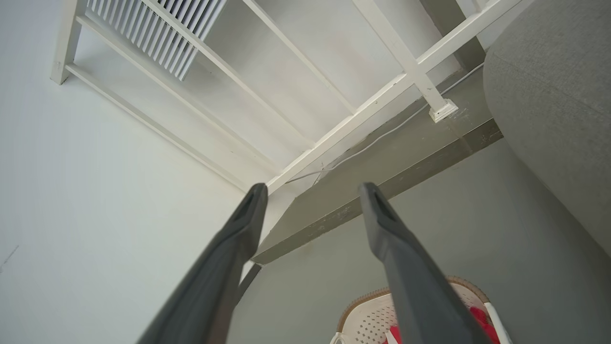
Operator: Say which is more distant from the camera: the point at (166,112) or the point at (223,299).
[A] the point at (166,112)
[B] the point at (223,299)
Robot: A
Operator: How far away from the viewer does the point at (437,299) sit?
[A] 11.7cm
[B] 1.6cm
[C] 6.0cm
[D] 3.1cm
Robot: C
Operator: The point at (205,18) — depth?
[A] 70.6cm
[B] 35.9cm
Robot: A
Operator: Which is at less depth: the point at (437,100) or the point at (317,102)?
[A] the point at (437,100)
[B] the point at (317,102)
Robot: A
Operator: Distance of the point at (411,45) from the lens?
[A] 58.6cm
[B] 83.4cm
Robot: B
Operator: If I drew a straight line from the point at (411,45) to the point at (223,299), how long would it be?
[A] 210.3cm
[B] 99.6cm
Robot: B
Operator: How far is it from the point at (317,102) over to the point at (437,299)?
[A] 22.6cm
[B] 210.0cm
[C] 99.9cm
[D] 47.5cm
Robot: C
